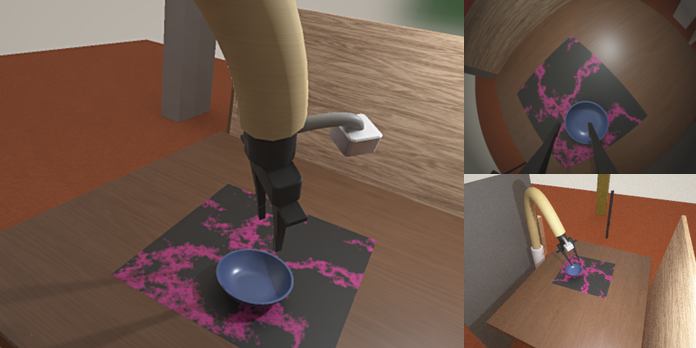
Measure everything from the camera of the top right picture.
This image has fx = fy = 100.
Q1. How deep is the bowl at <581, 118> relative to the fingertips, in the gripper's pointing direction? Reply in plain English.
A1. 7.9 centimeters along the approach axis.

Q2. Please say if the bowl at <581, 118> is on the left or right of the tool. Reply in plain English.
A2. right

